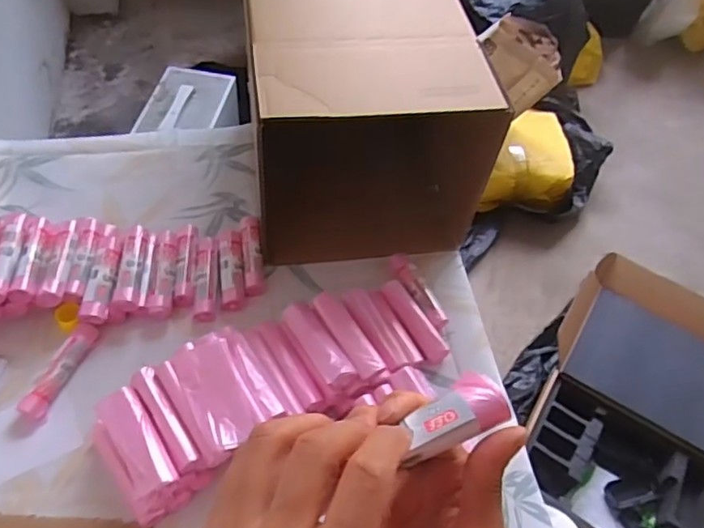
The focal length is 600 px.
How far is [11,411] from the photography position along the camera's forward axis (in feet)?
2.226

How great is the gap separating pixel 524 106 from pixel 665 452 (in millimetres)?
832

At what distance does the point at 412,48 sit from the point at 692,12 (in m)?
1.778

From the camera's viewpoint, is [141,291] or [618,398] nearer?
[141,291]

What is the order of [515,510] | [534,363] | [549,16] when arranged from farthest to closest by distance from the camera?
[549,16] > [534,363] > [515,510]

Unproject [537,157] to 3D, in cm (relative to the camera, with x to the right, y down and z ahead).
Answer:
(49.3, -28.3, 158.7)

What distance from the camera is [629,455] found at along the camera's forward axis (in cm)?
125.9

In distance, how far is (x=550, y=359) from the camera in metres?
1.305

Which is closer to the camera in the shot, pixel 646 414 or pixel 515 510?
pixel 515 510

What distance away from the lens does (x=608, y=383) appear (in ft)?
4.004

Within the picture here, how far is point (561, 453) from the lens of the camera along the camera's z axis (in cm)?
113.0

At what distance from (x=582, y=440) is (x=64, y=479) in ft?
3.004

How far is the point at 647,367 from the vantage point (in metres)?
1.210

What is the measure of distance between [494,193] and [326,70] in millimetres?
852

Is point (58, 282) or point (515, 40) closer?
point (58, 282)

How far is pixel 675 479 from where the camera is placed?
1133 mm

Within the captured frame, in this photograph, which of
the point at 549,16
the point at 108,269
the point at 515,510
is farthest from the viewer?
the point at 549,16

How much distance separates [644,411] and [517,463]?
25.06 inches

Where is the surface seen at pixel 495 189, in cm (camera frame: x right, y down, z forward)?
(34.9, -18.0, 144.9)

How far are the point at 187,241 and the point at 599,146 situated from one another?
3.920ft

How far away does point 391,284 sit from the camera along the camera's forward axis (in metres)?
0.810

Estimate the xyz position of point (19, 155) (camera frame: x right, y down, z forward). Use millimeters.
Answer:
(-499, -162, 889)

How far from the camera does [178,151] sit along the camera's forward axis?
936 millimetres
